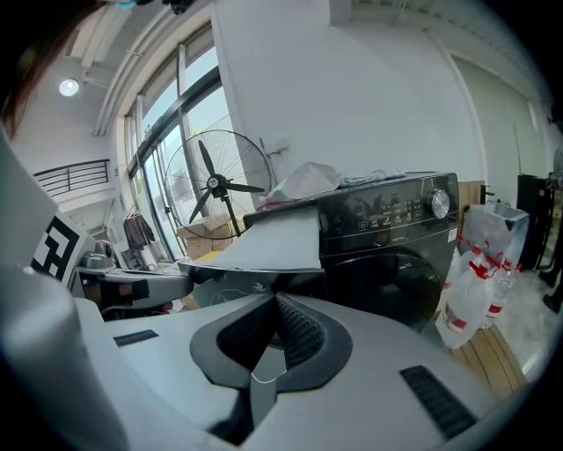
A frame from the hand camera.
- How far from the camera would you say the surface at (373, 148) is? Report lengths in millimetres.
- Estimated at 728 millimetres.
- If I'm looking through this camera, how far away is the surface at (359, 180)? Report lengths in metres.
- Somewhere near 0.313 metres.
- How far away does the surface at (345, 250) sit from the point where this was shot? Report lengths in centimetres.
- About 27.0 centimetres.
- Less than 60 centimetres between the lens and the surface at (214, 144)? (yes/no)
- No.
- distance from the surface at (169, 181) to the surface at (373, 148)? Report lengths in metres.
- I get 2.632 metres.
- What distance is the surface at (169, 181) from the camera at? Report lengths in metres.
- The camera is 1.727 metres from the surface at (169, 181).
